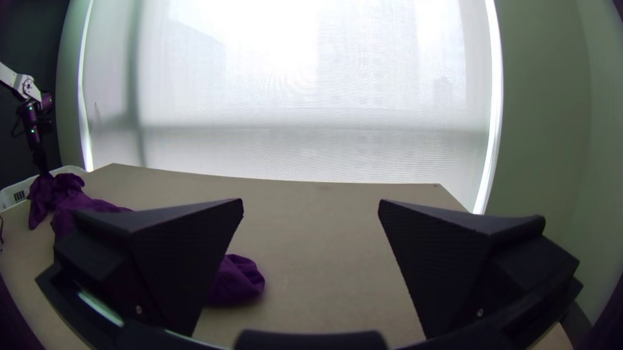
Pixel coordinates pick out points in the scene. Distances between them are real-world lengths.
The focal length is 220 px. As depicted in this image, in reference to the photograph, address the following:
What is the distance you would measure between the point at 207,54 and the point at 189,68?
3.33 inches

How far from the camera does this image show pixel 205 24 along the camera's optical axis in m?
0.584

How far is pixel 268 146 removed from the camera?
25.79 inches

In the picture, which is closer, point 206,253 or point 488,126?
point 206,253

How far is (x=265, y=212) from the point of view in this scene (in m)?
0.407

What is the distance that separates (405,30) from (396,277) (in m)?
0.612

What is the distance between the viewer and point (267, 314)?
0.180 m

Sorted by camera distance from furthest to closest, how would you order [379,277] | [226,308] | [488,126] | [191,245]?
1. [488,126]
2. [379,277]
3. [226,308]
4. [191,245]

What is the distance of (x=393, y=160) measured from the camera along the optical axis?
0.630 m

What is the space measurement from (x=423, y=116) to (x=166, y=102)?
84.9 cm

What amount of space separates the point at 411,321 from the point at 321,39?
638 mm

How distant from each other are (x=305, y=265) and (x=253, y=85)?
51.6cm

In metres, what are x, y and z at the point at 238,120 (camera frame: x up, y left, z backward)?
(0.084, 0.223, -0.648)

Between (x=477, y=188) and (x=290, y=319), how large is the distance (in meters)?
0.756

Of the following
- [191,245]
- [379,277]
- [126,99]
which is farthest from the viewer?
[126,99]

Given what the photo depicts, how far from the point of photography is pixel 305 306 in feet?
0.640

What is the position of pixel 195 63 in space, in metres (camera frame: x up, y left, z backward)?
(0.279, 0.379, -0.618)

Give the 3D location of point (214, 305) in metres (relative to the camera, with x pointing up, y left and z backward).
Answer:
(-0.171, 0.106, -0.181)

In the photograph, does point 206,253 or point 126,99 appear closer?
point 206,253

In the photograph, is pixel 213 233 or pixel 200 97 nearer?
pixel 213 233

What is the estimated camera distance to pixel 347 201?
0.453 metres

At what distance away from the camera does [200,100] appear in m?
0.645

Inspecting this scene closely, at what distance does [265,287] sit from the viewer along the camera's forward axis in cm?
22.1
